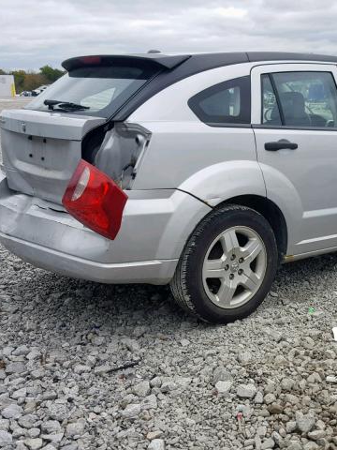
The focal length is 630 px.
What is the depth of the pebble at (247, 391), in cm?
341.2
